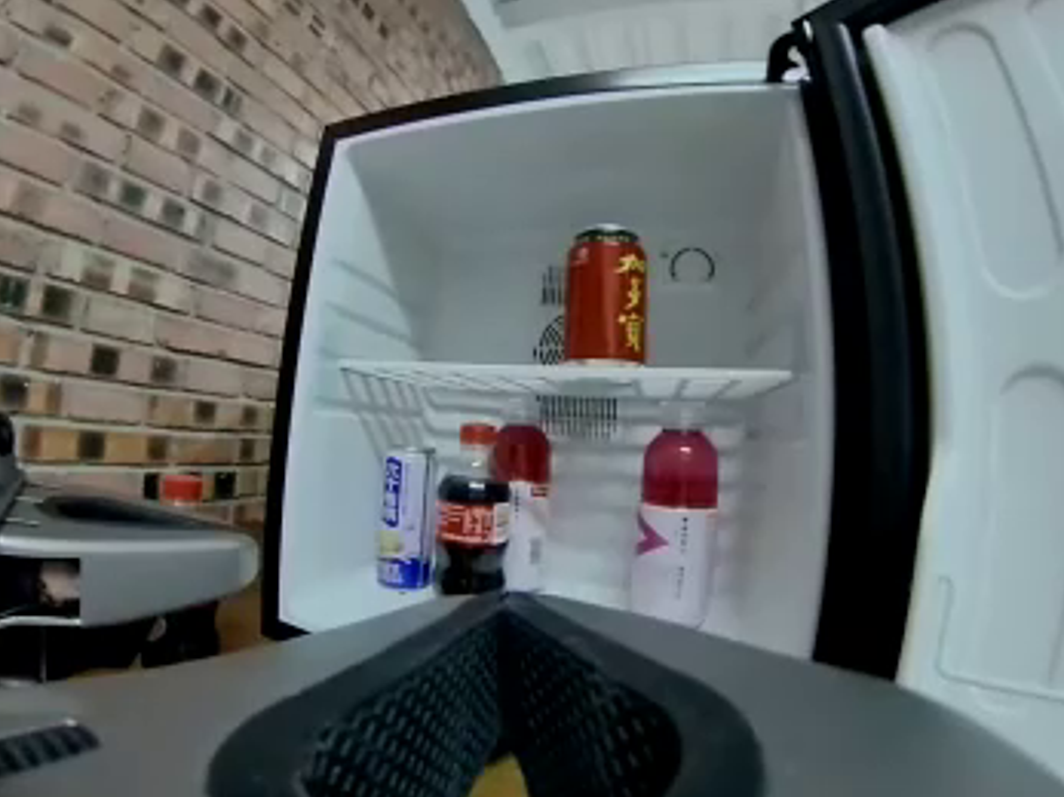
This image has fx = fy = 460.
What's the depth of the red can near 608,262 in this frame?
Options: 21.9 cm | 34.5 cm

34.5 cm

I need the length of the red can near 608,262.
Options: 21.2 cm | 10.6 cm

10.6 cm

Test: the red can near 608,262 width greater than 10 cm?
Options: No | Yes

No

